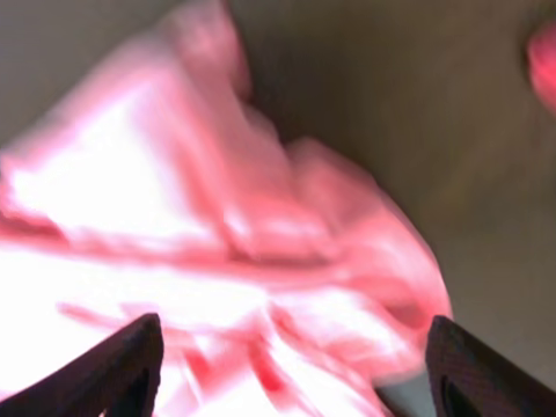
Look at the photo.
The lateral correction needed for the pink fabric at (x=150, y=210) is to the left.
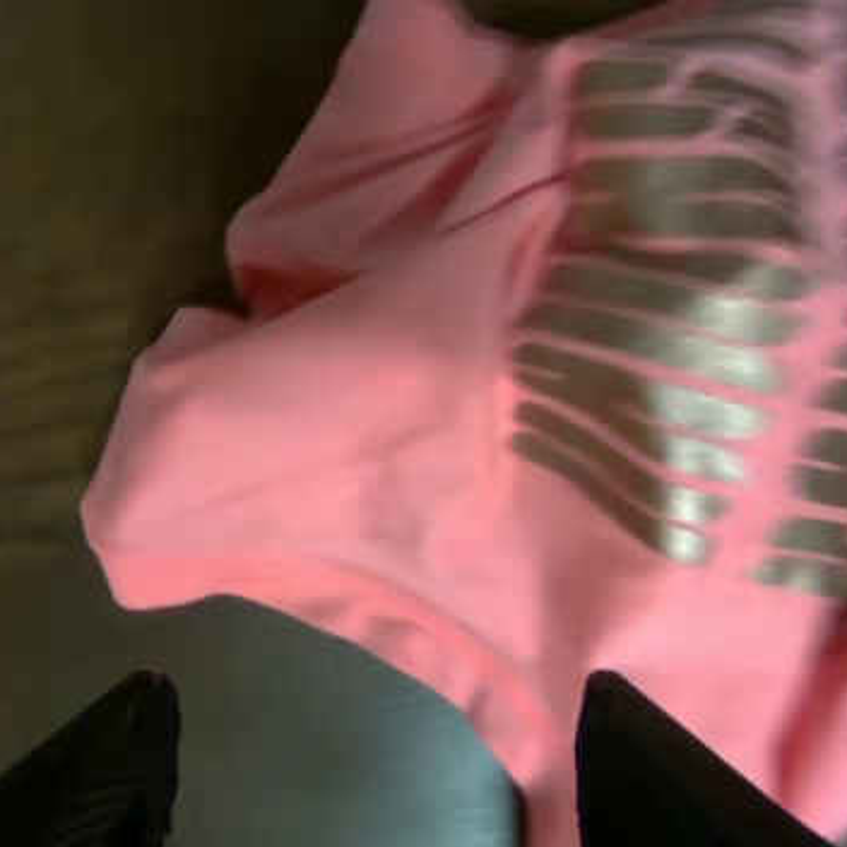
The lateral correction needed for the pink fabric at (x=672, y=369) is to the right.
